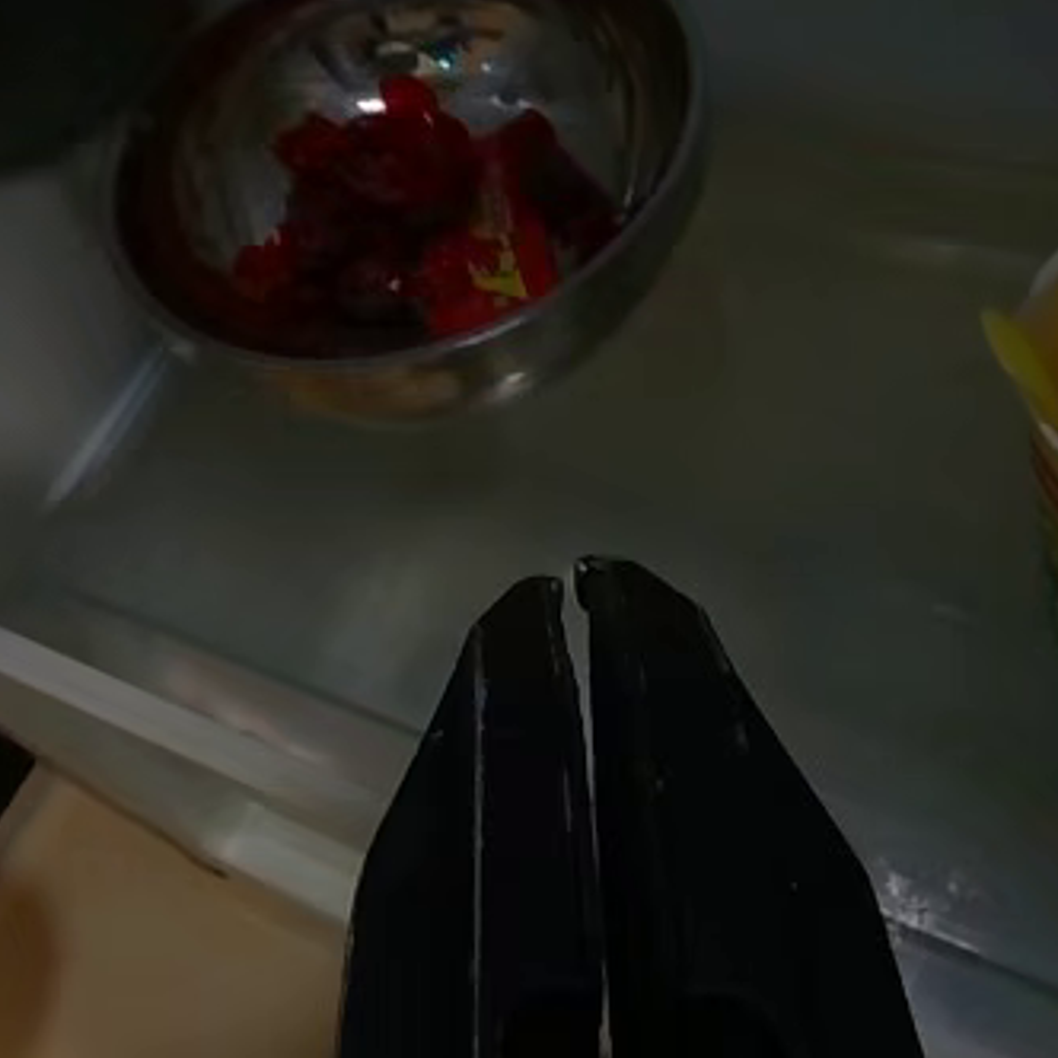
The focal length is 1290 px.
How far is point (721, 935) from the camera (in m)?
0.067
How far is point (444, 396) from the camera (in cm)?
34.4
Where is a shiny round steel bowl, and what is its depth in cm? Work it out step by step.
Position in the image: (508, 14)
Edges: (111, 184), (703, 155)
Size in pixels = sqrt((703 - 111)^2 + (184 - 155)^2) = 593 px
Actual size: about 16.9 cm
Depth = focal length * actual size / size in pixels = 1290 * 16.9 / 593 = 36.8 cm
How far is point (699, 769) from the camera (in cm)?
7.7
